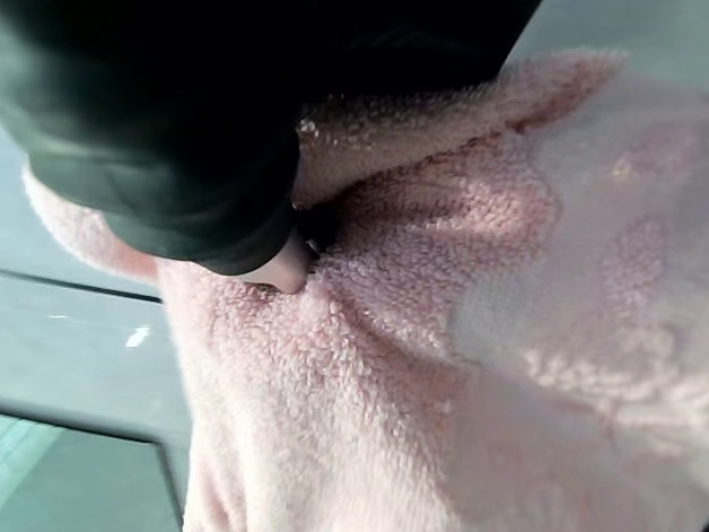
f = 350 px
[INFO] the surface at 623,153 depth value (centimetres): 12.7
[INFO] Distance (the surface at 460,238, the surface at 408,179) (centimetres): 2.1
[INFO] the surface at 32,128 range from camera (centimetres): 5.7
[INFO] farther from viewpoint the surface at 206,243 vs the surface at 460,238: surface at 460,238
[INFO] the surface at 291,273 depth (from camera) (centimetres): 8.7
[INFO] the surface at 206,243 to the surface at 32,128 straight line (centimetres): 3.2
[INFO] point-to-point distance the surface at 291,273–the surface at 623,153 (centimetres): 11.9
